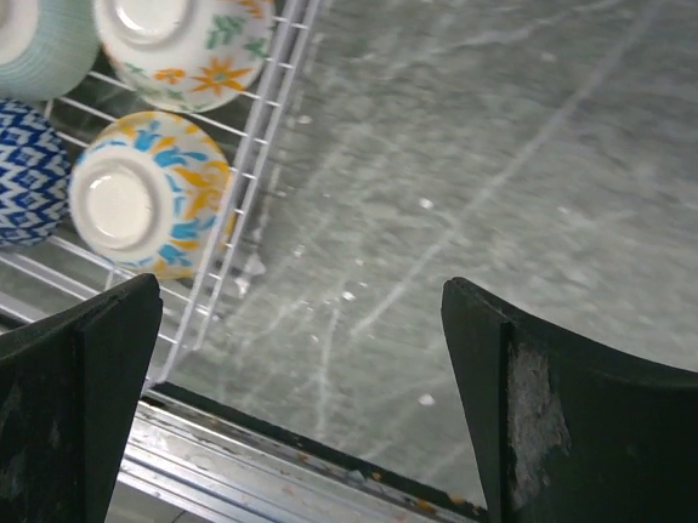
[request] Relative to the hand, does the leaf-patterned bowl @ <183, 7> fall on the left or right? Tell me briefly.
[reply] Relative to the end effector, the leaf-patterned bowl @ <183, 7> falls on the left.
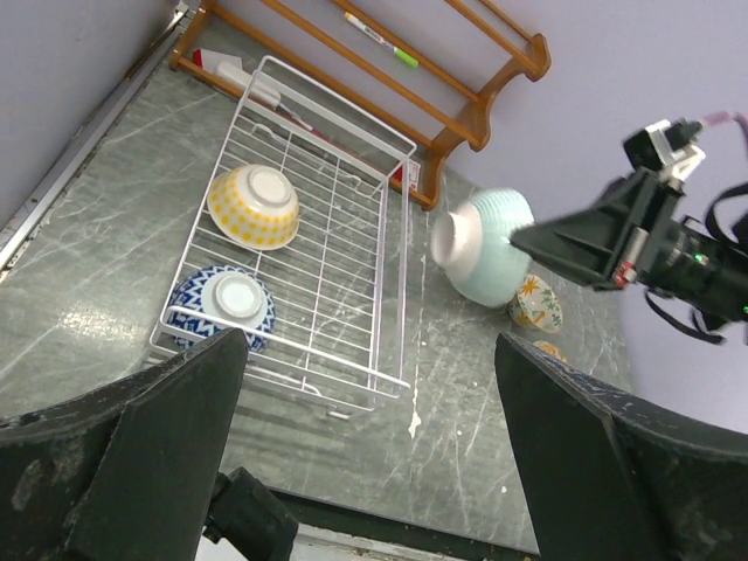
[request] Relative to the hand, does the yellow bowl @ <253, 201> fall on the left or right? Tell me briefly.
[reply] Relative to the end effector, the yellow bowl @ <253, 201> falls on the left.
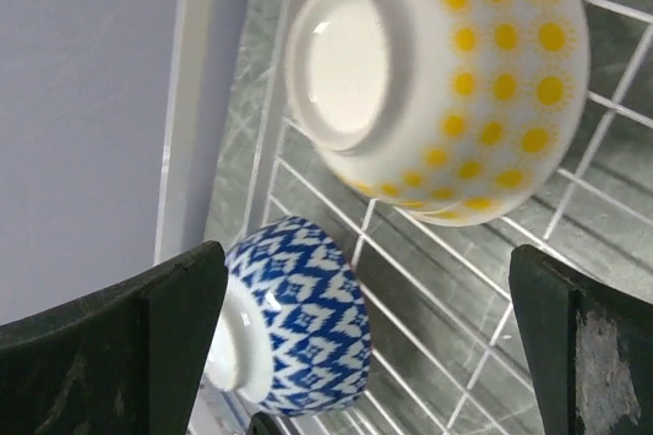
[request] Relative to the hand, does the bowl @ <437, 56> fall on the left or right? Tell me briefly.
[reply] Relative to the end effector, the bowl @ <437, 56> falls on the right.
